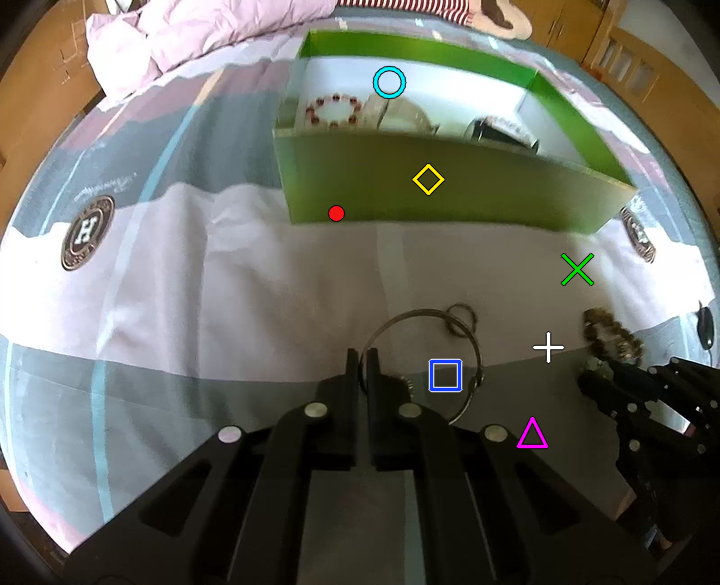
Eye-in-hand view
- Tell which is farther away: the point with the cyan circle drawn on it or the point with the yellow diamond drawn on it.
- the point with the cyan circle drawn on it
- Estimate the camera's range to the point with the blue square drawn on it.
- 14.0 cm
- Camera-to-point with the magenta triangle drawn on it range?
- 12.7 cm
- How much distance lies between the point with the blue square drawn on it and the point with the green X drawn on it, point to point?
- 15.0 cm
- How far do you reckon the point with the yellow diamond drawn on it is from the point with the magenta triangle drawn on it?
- 16.2 cm
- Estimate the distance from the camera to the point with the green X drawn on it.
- 17.6 cm
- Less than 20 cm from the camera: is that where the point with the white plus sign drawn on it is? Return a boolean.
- true
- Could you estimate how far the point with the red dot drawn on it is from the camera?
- 16.4 cm
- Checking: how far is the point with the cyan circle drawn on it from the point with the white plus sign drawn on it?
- 29.6 cm
